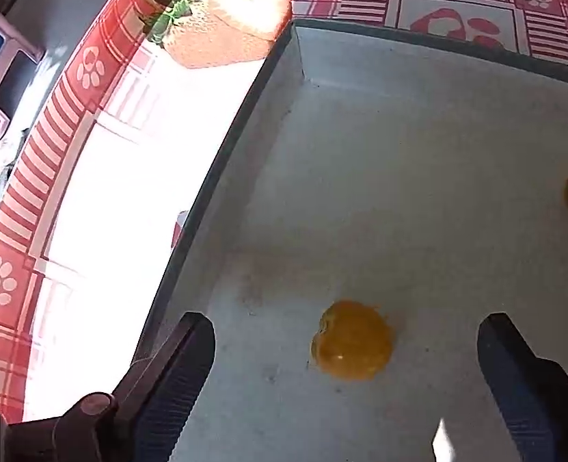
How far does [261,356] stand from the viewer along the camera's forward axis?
141mm

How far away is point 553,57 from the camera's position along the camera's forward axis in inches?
6.53

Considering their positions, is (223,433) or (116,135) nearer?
(223,433)

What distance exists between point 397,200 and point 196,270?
3.02 inches

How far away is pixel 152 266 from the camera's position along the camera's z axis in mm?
163

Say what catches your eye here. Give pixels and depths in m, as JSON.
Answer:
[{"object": "yellow-orange fruit", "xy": [352, 339], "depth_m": 0.118}, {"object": "white tray", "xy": [410, 122], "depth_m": 0.164}]

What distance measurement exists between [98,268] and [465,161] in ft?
0.498

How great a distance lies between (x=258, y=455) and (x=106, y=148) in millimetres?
133

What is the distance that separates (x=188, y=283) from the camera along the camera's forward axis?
0.445 feet

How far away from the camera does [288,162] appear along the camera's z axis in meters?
0.169

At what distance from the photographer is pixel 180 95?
0.187 metres

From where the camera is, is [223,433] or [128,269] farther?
[128,269]

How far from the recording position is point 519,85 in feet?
0.454

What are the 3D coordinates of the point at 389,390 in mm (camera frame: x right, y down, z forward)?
(33, 53, 128)

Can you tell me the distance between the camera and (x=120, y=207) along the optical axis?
16.6 centimetres

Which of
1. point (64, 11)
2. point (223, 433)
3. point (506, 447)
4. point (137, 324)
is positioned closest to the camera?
point (506, 447)

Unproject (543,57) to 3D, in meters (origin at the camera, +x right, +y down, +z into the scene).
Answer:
(0.126, -0.086, 0.167)

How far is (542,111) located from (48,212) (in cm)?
20.3
